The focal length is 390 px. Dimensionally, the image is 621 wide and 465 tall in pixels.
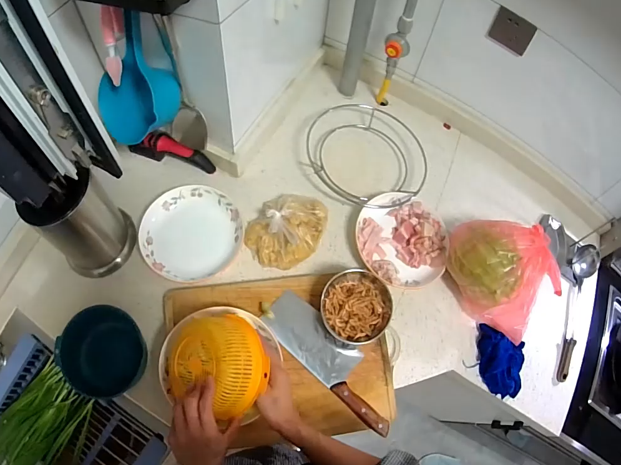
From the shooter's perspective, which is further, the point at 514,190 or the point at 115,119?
the point at 514,190

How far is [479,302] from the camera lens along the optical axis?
69.6 cm

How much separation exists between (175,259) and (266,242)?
175mm

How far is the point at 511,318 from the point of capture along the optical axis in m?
0.648

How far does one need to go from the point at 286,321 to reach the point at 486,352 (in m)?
0.409

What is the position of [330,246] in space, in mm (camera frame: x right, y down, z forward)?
(38, 26, 748)

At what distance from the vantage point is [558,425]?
0.664 metres

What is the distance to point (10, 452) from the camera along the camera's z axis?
1.688 ft

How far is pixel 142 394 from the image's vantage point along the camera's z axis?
0.594m

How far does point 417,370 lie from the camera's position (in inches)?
26.57

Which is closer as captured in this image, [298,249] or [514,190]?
[298,249]

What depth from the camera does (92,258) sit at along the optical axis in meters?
0.644

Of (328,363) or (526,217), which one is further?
(526,217)

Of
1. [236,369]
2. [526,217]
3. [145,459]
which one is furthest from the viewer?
[526,217]

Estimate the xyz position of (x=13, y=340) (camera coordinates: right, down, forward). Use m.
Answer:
(-0.600, 0.216, 0.590)

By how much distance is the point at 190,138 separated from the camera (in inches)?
46.16

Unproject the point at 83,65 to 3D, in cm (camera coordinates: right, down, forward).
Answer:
(-42.3, -34.8, 61.0)

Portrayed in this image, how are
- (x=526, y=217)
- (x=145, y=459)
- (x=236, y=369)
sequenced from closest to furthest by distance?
1. (x=236, y=369)
2. (x=145, y=459)
3. (x=526, y=217)

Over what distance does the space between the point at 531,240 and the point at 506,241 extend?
0.184 feet

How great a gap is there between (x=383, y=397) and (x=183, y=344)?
356 mm

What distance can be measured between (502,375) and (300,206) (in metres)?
0.531

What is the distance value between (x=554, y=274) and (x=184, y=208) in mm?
743

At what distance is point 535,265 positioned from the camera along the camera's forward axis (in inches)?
24.72
